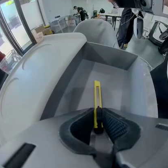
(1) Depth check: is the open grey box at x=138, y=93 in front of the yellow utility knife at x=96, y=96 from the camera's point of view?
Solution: Yes.
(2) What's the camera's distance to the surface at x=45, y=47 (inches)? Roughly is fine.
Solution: I'd say 5 inches.
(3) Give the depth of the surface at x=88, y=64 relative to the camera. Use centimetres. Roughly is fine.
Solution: 16 centimetres, roughly.
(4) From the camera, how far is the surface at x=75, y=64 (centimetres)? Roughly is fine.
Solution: Close to 15 centimetres.
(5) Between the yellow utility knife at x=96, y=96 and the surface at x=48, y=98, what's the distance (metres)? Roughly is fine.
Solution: Roughly 0.09 metres in a straight line.
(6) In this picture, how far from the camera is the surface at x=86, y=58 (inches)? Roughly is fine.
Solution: The surface at x=86, y=58 sits about 6 inches away.
